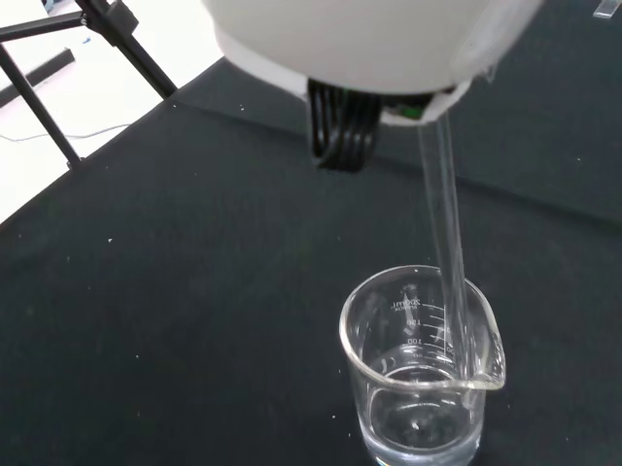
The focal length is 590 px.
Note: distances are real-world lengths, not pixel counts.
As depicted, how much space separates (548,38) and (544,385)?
39.0cm

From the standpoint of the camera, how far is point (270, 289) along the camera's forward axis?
413mm

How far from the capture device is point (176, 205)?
0.49 meters

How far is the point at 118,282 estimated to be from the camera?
439 millimetres

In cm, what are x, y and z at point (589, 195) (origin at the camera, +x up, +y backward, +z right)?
(2.8, -43.2, 19.9)

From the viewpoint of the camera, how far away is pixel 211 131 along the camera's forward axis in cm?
56.0

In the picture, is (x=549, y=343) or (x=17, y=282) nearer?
(x=549, y=343)

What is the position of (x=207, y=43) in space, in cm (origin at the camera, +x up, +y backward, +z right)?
(72.7, -226.9, -40.4)

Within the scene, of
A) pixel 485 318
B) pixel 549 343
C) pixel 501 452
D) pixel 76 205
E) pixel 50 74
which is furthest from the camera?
pixel 50 74

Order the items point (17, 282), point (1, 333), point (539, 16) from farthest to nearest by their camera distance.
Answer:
point (539, 16), point (17, 282), point (1, 333)

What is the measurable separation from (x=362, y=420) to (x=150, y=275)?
0.21m

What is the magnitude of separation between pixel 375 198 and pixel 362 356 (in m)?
0.20

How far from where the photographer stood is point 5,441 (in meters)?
0.36

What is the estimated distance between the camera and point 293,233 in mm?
449

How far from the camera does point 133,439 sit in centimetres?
34.9

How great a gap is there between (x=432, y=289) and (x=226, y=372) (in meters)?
0.15

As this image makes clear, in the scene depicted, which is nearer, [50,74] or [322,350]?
[322,350]

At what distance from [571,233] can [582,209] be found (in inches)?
1.04

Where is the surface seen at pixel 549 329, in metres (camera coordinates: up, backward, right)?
(-0.058, -0.360, 0.142)

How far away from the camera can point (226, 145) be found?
541 mm

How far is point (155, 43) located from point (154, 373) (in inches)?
85.91

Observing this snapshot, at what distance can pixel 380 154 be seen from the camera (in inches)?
19.63

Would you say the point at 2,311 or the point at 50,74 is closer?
the point at 2,311
